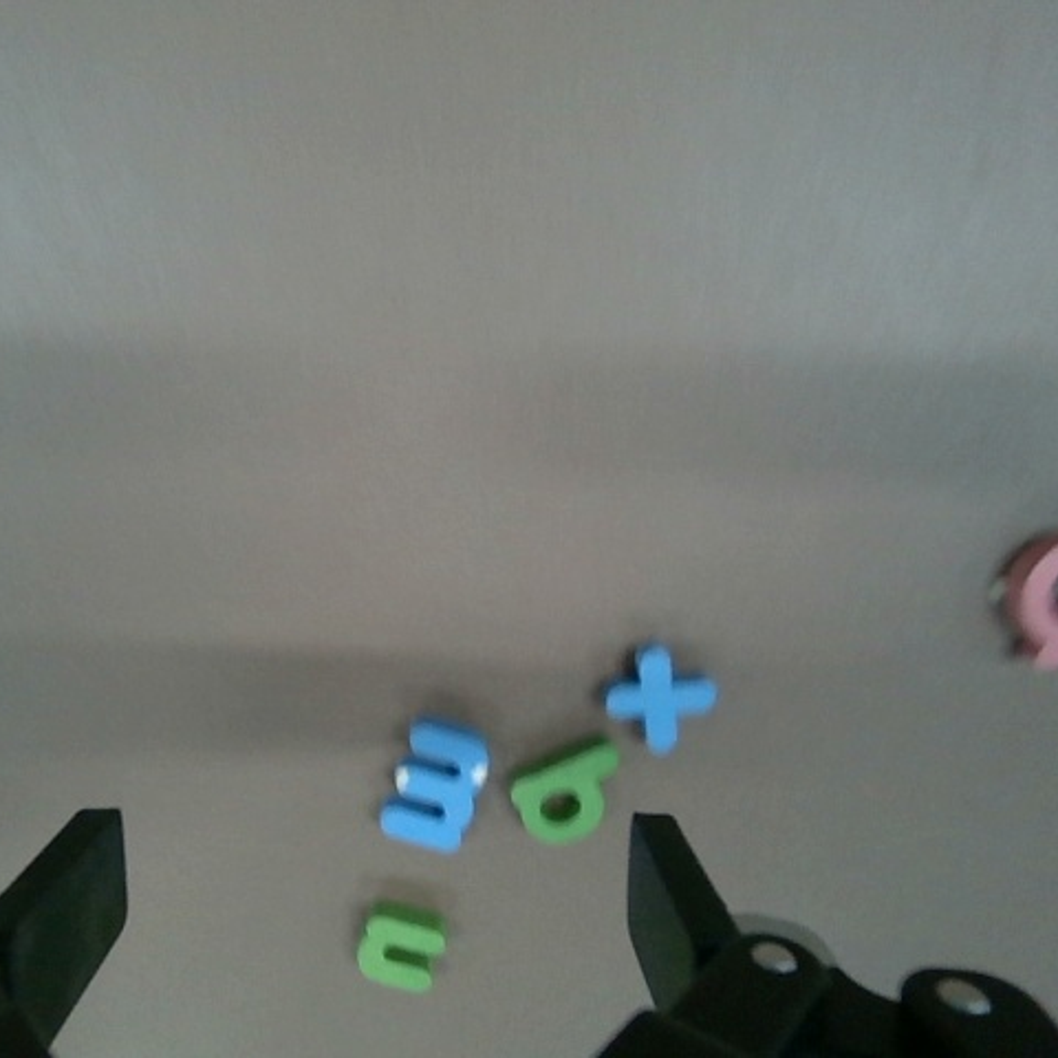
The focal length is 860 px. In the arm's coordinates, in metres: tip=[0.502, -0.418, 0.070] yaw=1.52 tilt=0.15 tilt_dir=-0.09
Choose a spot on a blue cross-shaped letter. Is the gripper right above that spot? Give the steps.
Blue cross-shaped letter: pixel (660, 695)
Spot straight below the gripper: (395, 693)
Gap right in the image ≈ 0.073 m
Gap up in the image ≈ 0.002 m
Image right, in the arm's axes = (cos(yaw), sin(yaw)) = (cos(1.52), sin(1.52)) = (0.051, 0.999)
Image up, in the arm's axes = (-sin(yaw), cos(yaw)) = (-0.999, 0.051)
Move = gap right × image right + gap up × image up = 0.073 × (0.051, 0.999) + 0.002 × (-0.999, 0.051) = (0.002, 0.073) m
Target = tip + move = (0.502, -0.418) + (0.002, 0.073) = (0.504, -0.345) m
Distance to move = √(0.002² + 0.073²) = 0.073 m
Lined up (within 0.02 m)? 0.073 ≥ 0.02, so no
